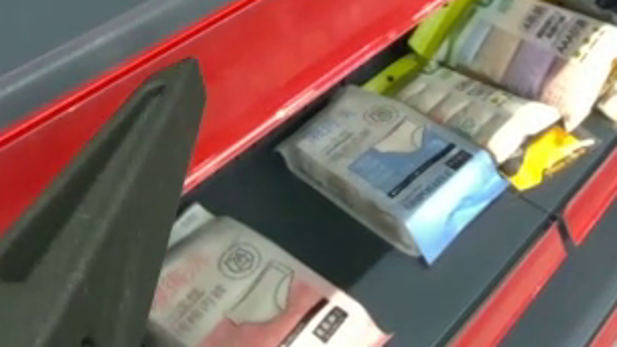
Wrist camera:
Query: Can you tell if the surface at (x=486, y=43) is closer to the camera than the surface at (x=506, y=212)? (yes/no)
Result: no
Query: Would you say the surface at (x=599, y=343) is behind the surface at (x=70, y=84), depth-wise, from the camera's view? (yes/no)
Result: yes
Query: From this vantage point, how far off is the surface at (x=254, y=228)? Round it.
Result: approximately 68 cm
Query: How much distance lies between the surface at (x=70, y=84) and the surface at (x=506, y=212), point to point? Round it.
Result: approximately 54 cm
